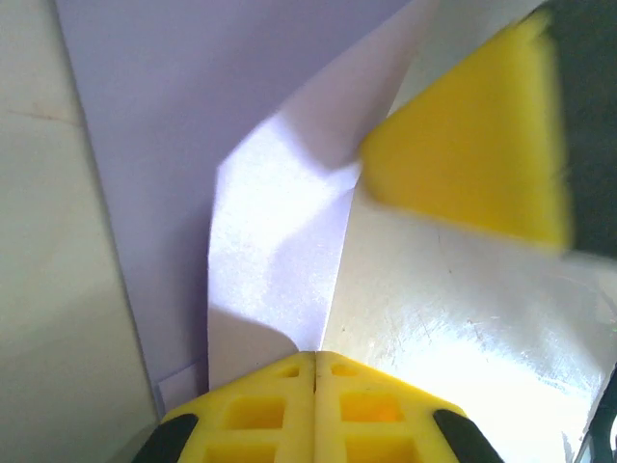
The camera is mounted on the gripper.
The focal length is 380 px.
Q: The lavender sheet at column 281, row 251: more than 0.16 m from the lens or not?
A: No
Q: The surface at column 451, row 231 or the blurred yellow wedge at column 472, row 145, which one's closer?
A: The blurred yellow wedge at column 472, row 145
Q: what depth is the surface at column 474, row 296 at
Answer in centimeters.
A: 14.4 cm
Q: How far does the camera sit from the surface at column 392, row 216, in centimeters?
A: 11.2 cm
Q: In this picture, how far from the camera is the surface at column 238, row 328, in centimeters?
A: 8.0 cm
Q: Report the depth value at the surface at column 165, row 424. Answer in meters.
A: 0.062 m
